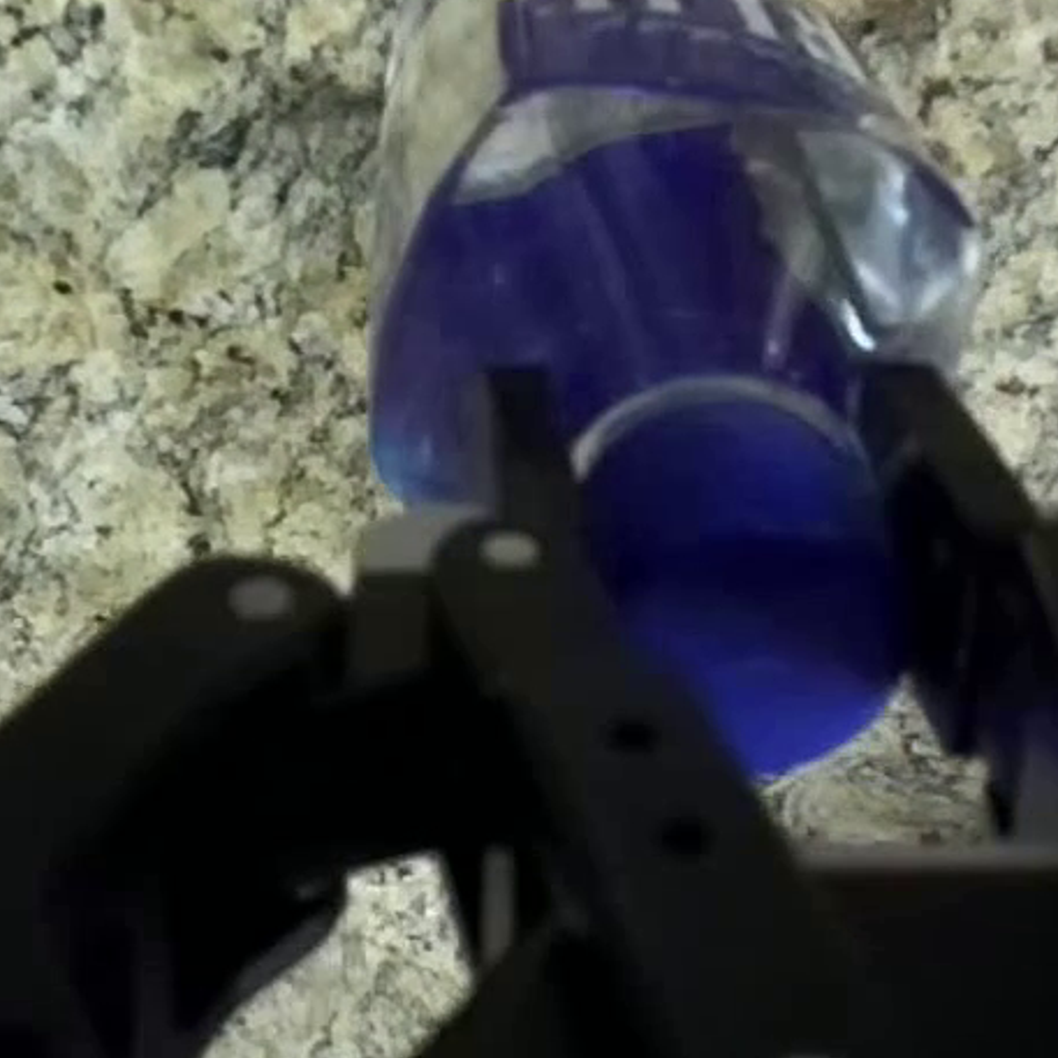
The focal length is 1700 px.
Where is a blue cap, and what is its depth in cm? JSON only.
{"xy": [737, 533], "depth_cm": 14.4}
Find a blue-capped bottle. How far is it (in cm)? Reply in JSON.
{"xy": [674, 228], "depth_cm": 17.3}
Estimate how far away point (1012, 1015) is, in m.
0.08
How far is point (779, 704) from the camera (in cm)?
15.0
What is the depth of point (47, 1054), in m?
0.08
